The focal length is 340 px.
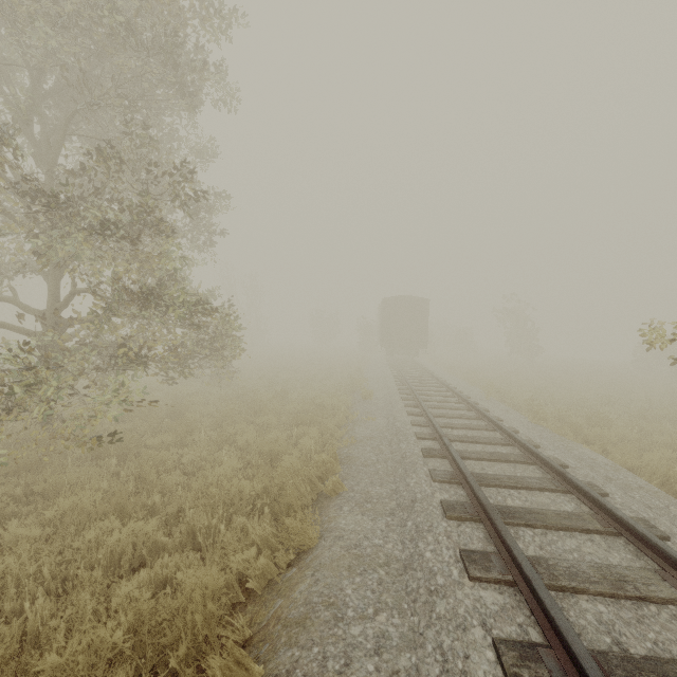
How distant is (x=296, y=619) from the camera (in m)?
2.92

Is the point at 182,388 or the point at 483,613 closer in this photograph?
the point at 483,613

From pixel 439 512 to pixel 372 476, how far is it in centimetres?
152

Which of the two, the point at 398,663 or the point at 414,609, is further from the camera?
the point at 414,609

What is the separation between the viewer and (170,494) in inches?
220

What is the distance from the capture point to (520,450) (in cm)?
662

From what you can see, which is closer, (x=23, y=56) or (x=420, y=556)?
(x=420, y=556)

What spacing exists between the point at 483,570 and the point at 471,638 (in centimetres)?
76

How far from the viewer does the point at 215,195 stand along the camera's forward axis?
10766 mm

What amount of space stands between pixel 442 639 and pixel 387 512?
6.54 ft

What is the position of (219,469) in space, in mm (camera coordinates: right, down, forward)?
(-2001, 2197, 5691)

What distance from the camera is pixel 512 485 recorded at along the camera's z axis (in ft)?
16.7

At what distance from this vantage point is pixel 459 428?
816 centimetres

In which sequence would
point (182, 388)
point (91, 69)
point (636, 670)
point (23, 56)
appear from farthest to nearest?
point (182, 388)
point (91, 69)
point (23, 56)
point (636, 670)

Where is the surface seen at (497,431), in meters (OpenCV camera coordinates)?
(3.71, 2.16, 7.88)

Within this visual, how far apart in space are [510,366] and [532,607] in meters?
28.3

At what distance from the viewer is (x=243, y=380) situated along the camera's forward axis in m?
15.5

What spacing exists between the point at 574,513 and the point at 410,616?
2.79 meters

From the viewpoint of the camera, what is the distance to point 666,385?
18422 millimetres

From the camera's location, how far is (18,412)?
5.36 meters

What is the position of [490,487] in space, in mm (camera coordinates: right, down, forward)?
(2286, 2238, 5098)

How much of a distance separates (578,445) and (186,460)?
28.3ft

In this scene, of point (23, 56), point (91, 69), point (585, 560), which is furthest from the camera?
point (91, 69)
